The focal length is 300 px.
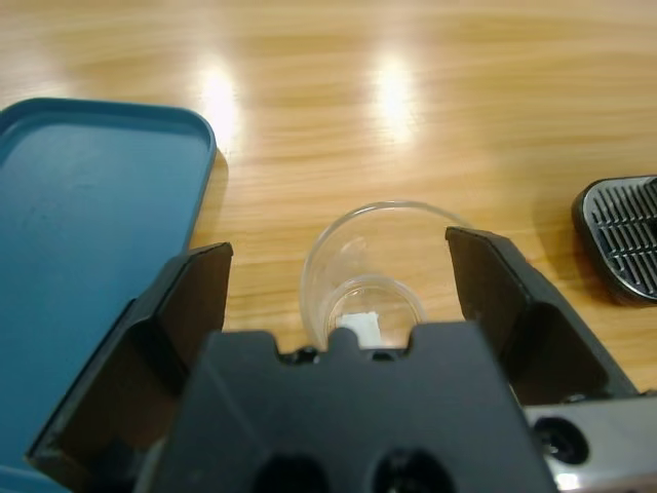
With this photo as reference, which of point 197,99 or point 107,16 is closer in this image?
point 197,99

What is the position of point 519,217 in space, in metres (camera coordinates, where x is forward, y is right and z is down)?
(0.211, 0.128, -0.034)

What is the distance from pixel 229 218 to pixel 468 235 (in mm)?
149

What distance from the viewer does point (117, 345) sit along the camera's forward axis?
69 millimetres

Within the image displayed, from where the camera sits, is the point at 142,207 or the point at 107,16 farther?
the point at 107,16

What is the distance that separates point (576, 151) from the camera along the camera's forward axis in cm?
23.7

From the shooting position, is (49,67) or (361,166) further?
(49,67)

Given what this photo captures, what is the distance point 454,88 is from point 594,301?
0.640 ft

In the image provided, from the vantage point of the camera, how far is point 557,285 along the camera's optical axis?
19.4 cm

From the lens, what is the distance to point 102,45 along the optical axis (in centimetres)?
25.5

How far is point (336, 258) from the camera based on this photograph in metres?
0.192

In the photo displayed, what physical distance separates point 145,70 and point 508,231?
0.307 m

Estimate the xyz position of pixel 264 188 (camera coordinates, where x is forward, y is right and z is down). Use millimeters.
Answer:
(209, -49, -53)

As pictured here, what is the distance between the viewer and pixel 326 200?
208mm

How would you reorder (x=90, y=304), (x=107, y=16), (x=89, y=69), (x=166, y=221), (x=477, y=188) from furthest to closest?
(x=107, y=16) > (x=89, y=69) > (x=477, y=188) > (x=166, y=221) > (x=90, y=304)

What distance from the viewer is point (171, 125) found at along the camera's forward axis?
0.220 metres

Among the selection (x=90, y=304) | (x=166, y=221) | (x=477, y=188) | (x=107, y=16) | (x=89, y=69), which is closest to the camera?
(x=90, y=304)

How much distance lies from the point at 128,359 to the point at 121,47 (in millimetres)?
308

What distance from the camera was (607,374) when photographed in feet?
0.198

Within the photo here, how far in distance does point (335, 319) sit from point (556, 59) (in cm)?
32.4

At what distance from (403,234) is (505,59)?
21.4 cm

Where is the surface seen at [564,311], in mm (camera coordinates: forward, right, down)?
(72, 54, 11)

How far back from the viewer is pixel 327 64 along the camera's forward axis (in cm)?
26.0
